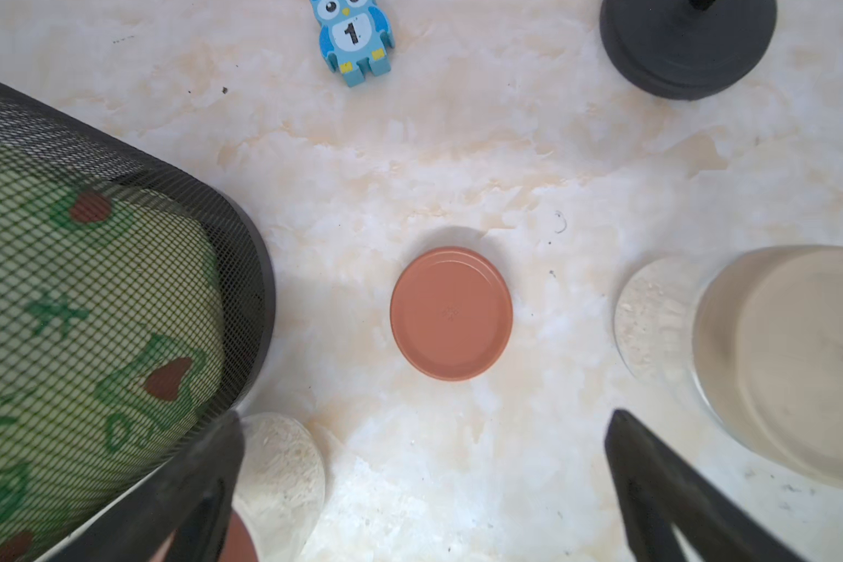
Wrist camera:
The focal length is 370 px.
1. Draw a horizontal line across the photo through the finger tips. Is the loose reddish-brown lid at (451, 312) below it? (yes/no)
No.
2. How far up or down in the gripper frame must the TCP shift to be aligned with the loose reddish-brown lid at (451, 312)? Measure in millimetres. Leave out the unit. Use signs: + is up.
-64
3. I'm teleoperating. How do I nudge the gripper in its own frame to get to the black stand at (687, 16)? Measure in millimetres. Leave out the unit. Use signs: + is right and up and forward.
180, 97, 227
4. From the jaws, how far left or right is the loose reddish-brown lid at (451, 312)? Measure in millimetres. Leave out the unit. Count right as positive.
16
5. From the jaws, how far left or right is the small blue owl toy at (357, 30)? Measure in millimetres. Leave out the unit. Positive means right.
-51
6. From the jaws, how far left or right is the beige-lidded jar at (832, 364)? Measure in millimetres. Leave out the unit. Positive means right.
146
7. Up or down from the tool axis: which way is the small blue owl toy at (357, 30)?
up
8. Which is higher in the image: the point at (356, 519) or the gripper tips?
The gripper tips.
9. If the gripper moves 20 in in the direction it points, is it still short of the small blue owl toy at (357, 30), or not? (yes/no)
No.
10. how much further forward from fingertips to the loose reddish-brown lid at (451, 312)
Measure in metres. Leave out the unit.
0.129
